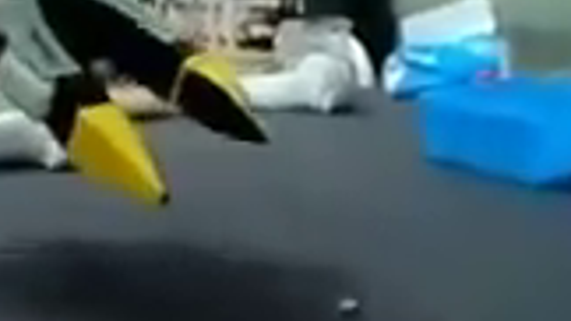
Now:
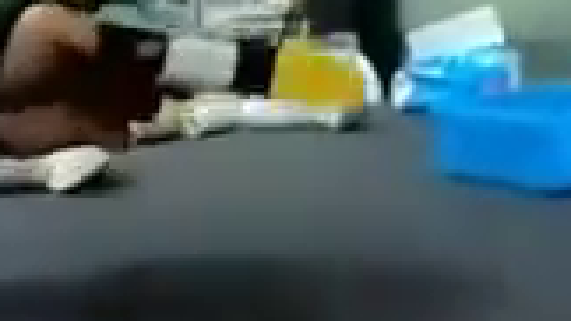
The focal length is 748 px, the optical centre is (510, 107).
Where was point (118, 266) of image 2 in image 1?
[108, 245]
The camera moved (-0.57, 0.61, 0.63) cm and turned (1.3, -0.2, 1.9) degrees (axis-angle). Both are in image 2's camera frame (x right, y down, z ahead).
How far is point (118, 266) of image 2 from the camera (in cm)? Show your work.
Same point in image 1: (108, 245)
Lens distortion: too large to triangulate
Estimated depth: about 35.1 cm
